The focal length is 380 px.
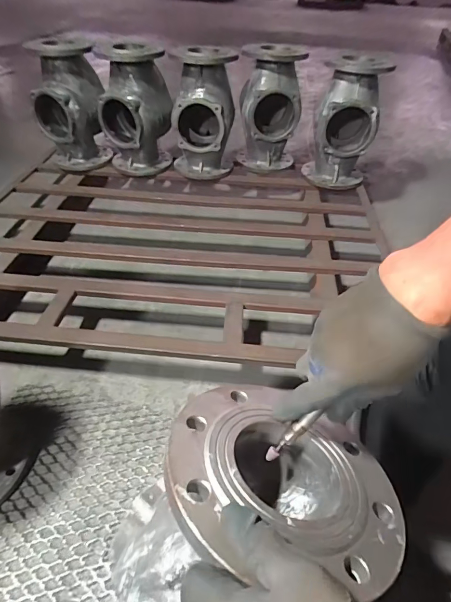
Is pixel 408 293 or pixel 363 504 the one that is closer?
pixel 408 293

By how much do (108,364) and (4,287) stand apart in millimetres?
312

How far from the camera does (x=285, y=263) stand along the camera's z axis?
1044 mm

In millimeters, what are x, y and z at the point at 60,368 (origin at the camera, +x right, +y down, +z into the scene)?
(-380, 155, 880)

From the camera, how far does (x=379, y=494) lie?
1.145 feet

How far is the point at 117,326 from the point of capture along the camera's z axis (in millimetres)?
976

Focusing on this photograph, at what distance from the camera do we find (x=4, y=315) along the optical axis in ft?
3.388

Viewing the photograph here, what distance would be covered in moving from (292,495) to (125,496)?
40.3 centimetres

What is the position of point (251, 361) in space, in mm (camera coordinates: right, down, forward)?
(52, 121, 767)

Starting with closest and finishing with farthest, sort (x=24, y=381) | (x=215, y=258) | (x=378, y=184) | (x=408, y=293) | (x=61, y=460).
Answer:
1. (x=408, y=293)
2. (x=61, y=460)
3. (x=24, y=381)
4. (x=215, y=258)
5. (x=378, y=184)

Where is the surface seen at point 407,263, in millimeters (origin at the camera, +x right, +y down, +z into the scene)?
(140, -29, 293)

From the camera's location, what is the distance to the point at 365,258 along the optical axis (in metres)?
1.244

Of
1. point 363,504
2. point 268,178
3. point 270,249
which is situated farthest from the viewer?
point 268,178

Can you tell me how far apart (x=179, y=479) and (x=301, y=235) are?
38.09 inches

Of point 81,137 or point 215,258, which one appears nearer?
point 215,258

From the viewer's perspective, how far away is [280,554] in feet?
0.786

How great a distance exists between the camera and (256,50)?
1178 millimetres

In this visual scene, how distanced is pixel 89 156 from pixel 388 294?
1402 mm

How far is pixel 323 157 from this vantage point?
132.1 cm

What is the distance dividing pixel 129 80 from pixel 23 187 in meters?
0.494

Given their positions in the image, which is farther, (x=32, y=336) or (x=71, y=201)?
(x=71, y=201)

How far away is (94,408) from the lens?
0.804 meters

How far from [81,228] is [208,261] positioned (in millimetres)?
502
